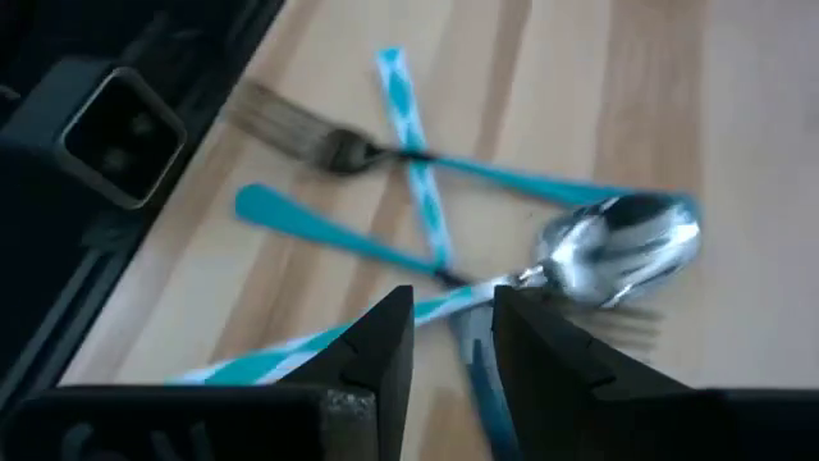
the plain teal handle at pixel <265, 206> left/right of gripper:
left
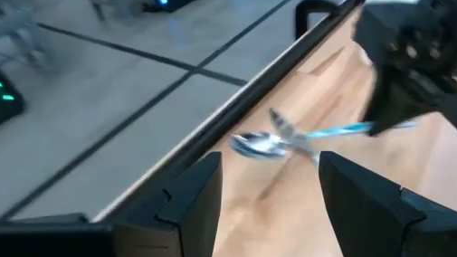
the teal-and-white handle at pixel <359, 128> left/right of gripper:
right
